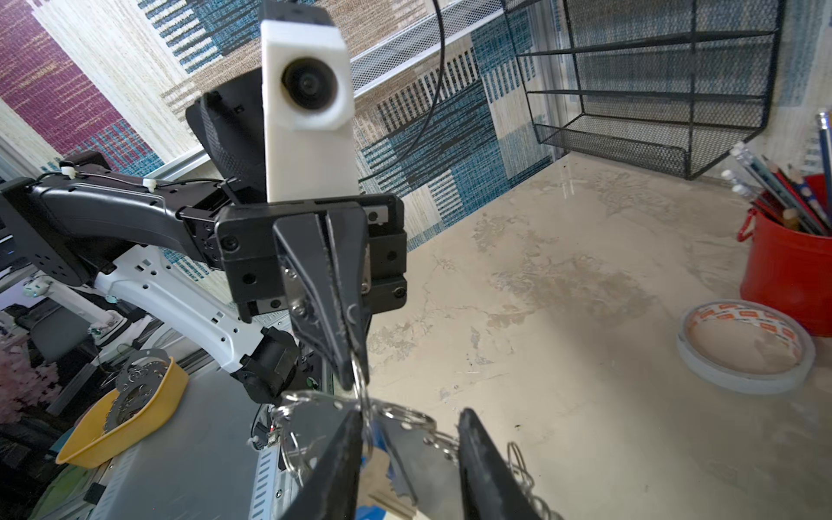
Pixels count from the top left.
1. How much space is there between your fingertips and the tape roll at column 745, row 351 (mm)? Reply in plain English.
Measured at the fingertips, my distance to the tape roll at column 745, row 351 is 403 millimetres.
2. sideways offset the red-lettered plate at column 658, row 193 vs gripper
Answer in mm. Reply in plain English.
The camera can't see the red-lettered plate from here.
